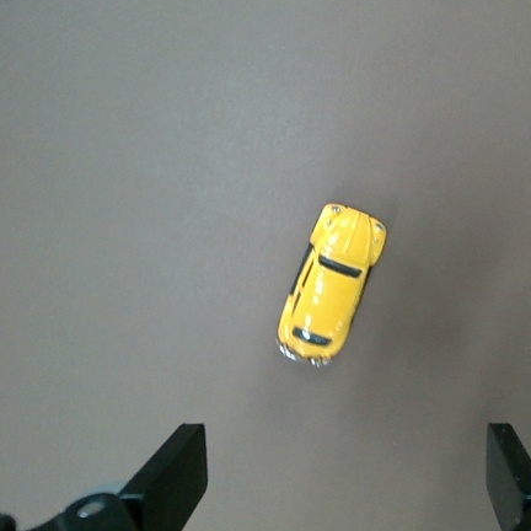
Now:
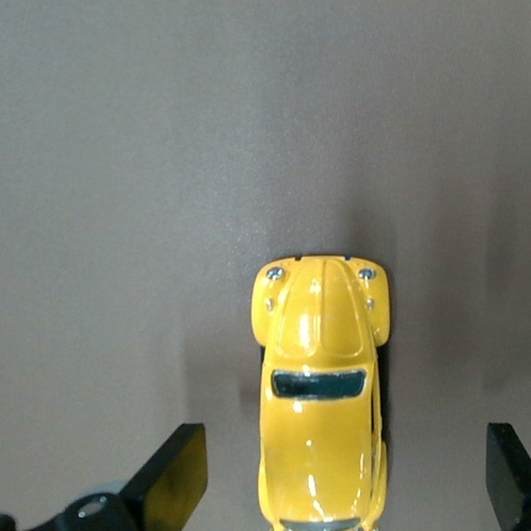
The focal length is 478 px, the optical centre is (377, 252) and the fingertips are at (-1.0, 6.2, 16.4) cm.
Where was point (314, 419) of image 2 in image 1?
[330, 280]
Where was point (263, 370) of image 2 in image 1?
[313, 252]
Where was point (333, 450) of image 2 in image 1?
[333, 297]
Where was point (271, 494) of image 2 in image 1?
[292, 311]
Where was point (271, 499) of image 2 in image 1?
[292, 314]
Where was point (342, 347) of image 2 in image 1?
[355, 255]
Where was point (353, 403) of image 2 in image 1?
[352, 281]
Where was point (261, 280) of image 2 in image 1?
[327, 210]
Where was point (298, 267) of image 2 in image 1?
[346, 211]
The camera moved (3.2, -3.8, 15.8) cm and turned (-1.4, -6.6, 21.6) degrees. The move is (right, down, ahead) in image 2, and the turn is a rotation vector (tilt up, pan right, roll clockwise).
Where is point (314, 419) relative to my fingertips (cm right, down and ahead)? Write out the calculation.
Same point in image 1: (330, 280)
Lens distortion: small
Without the rotation = (330, 280) rotated by (1.4, 6.6, -21.6) degrees = (395, 273)
Disparity in y = 273 - 419 = -146 px
Pixels from centre = 273 - 252 = 21 px
Depth = (focal length · move down - pixels from centre · move ahead) / disparity = (478 · (-3.8) - 21 · 15.8) / (-146) = (-1816.4 - 331.8) / (-146) = -2148.2 / (-146) = 14.7 cm
Right of the camera = (x - centre x) · depth / focal length = (314 - 377) · 14.7 / 478 = -1.9 cm
Down from the camera = (y - centre y) · depth / focal length = (419 - 252) · 14.7 / 478 = 5.1 cm
From the fingertips = (right, down, depth) - fingertips = (-1.9, 5.1, 14.7) - (-1.0, 6.2, 16.4) = (-0.9, -1.1, -1.7) cm
Between the fingers? maybe
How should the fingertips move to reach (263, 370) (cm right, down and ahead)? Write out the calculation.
Same point in image 1: (313, 252)
Lens distortion: small
Without the rotation = (313, 252) rotated by (1.4, 6.6, -21.6) degrees = (369, 254)
Disparity in y = 254 - 370 = -116 px
Pixels from centre = 254 - 252 = 2 px
Depth = (focal length · move down - pixels from centre · move ahead) / disparity = (478 · (-3.8) - 2 · 15.8) / (-116) = (-1816.4 - 31.6) / (-116) = -1848 / (-116) = 15.9 cm
Right of the camera = (x - centre x) · depth / focal length = (263 - 377) · 15.9 / 478 = -3.8 cm
Down from the camera = (y - centre y) · depth / focal length = (370 - 252) · 15.9 / 478 = 3.9 cm
From the fingertips = (right, down, depth) - fingertips = (-3.8, 3.9, 15.9) - (-1.0, 6.2, 16.4) = (-2.8, -2.3, -0.5) cm
Between the fingers? no
